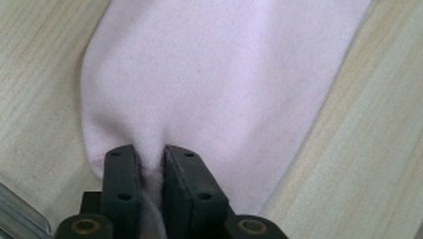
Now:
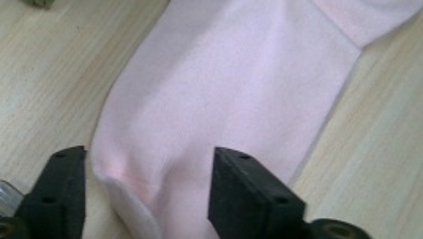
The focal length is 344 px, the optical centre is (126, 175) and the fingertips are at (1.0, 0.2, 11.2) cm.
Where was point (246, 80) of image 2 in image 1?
[240, 41]
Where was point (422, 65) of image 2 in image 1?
out of view
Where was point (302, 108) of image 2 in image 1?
[306, 69]
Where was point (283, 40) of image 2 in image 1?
out of view
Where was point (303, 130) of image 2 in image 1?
[308, 95]
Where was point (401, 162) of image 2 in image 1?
[405, 115]
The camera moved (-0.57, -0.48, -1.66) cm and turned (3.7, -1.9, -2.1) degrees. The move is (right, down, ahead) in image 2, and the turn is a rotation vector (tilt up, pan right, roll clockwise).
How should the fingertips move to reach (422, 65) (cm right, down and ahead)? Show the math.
Match in image 1: out of view, so can't triangulate
Estimated depth: about 14.5 cm
Right of the camera = (x - centre x) * depth / focal length = (422 - 126) * 14.5 / 344 = 12.5 cm
Down from the camera = (y - centre y) * depth / focal length = (65 - 175) * 14.5 / 344 = -4.6 cm
From the fingertips = (right, down, depth) - fingertips = (12.5, -4.6, 14.5) - (1.0, 0.2, 11.2) = (11.5, -4.8, 3.3) cm
Would closing now pinch that exact spot? no
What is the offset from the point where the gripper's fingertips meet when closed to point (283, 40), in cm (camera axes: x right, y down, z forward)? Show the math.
Match in image 1: out of view, so can't triangulate
Estimated depth: about 14.4 cm
Right of the camera = (x - centre x) * depth / focal length = (283 - 126) * 14.4 / 344 = 6.6 cm
Down from the camera = (y - centre y) * depth / focal length = (40 - 175) * 14.4 / 344 = -5.7 cm
From the fingertips = (right, down, depth) - fingertips = (6.6, -5.7, 14.4) - (1.0, 0.2, 11.2) = (5.6, -5.9, 3.2) cm
Would closing now pinch that exact spot? no
